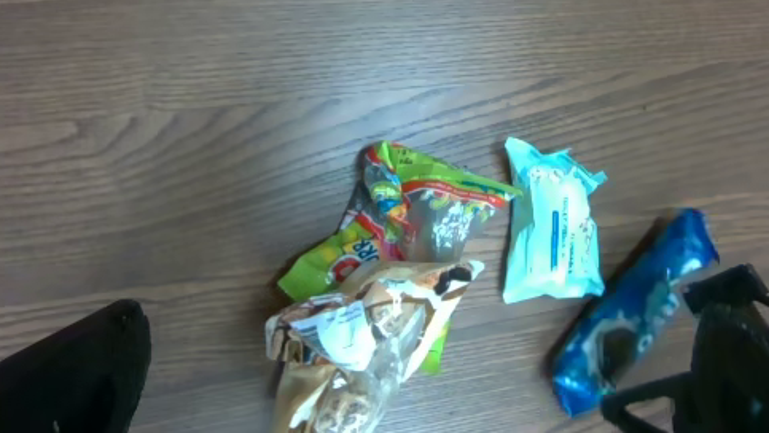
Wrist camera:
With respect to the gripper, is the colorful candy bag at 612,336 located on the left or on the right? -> Right
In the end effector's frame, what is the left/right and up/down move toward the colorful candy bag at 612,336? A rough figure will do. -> 16 cm right, 24 cm down
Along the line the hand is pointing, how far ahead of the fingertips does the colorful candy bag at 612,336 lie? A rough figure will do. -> 23 cm
